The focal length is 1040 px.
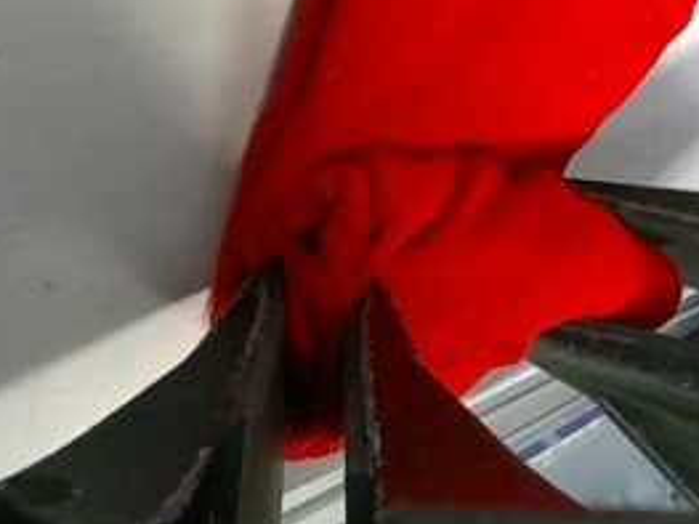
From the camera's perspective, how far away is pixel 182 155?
12.8 centimetres

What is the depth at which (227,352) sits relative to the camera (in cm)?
11.2

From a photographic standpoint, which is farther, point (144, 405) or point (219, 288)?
point (219, 288)

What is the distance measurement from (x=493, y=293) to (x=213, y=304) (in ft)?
0.14

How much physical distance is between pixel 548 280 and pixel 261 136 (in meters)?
0.06

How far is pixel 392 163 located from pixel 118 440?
0.07m

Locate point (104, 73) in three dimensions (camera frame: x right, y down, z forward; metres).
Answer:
(-0.026, -0.020, 0.109)

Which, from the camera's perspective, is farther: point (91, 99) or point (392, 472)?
point (91, 99)

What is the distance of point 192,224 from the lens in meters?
0.14

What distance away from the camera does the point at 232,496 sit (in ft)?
0.26

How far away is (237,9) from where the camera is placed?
0.11 m

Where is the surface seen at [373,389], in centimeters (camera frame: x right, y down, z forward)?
(0.2, 1.2, 10.2)

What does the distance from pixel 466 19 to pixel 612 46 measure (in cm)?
3.5

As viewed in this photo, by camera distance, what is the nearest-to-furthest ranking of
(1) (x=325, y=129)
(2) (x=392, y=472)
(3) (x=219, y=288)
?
(2) (x=392, y=472), (1) (x=325, y=129), (3) (x=219, y=288)

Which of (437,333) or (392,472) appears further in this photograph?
(437,333)

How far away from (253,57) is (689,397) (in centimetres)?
10.0

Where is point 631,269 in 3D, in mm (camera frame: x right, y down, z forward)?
(47, 1, 174)

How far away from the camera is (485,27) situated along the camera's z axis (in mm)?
134

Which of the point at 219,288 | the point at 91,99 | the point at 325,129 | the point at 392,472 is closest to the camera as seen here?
the point at 392,472

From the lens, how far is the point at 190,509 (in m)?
0.07

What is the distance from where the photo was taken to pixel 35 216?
0.388ft

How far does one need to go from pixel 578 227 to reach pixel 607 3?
0.04 meters

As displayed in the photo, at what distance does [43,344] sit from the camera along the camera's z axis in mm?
138
